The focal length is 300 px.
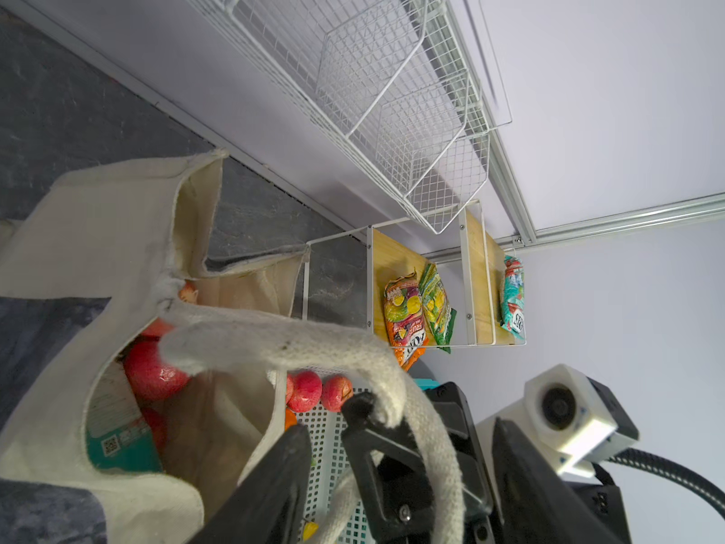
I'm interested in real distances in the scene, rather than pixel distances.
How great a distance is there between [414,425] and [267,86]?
476mm

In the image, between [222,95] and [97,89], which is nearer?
[97,89]

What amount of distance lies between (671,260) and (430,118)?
0.626 m

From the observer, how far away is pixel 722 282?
0.543 m

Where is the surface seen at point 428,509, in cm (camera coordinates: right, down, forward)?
(3.5, 11.5, 15.7)

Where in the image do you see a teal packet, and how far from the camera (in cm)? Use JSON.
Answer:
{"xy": [118, 442], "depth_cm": 27.9}

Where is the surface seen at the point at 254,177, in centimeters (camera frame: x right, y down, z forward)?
(-18.9, -15.8, 56.9)

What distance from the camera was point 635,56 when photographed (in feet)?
1.137

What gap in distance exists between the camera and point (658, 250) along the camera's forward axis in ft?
2.024

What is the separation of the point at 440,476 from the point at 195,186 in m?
0.212

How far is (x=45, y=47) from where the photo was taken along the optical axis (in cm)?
37.7

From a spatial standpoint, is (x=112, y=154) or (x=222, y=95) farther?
(x=222, y=95)

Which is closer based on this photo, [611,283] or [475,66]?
[475,66]

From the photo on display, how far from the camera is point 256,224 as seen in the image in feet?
1.839

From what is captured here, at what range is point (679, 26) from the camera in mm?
311

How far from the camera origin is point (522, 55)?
1.212ft

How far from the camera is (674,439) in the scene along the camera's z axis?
544mm

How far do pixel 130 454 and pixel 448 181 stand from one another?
0.590 m
